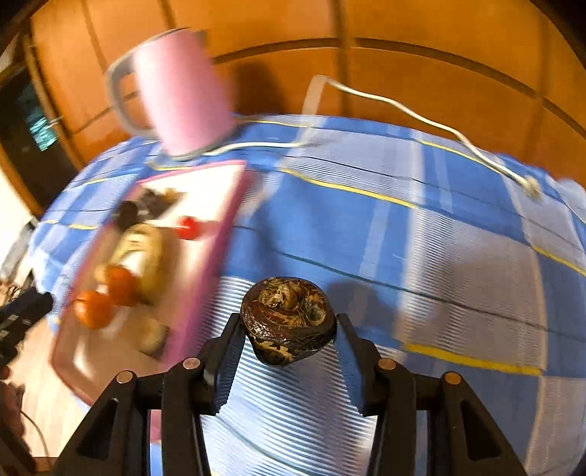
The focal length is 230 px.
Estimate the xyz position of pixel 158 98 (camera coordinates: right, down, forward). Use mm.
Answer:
(-210, -229, 278)

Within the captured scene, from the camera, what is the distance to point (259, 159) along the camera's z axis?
31.3cm

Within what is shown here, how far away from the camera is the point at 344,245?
211 mm

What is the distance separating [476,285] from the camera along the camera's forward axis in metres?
0.164

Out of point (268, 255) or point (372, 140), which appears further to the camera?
point (372, 140)

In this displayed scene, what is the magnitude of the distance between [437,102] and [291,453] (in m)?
0.501

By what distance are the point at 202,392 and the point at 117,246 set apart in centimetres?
28.7

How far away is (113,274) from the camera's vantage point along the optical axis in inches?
6.80

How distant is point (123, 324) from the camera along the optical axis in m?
0.175

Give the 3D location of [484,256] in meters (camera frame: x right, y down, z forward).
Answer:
(0.198, 0.015, 0.180)

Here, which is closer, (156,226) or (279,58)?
(156,226)

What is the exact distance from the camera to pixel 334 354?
0.147 m

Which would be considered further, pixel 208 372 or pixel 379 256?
pixel 379 256

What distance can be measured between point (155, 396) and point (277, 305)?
66mm

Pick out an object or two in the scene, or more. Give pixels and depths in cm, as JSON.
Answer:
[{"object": "blue checked table", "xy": [426, 257], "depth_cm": 19.1}, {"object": "pink-rimmed tray", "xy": [214, 253], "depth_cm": 19.3}]

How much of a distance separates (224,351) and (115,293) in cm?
16.6

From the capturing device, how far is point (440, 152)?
0.956 ft

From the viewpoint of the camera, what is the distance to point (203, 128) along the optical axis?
33.8cm
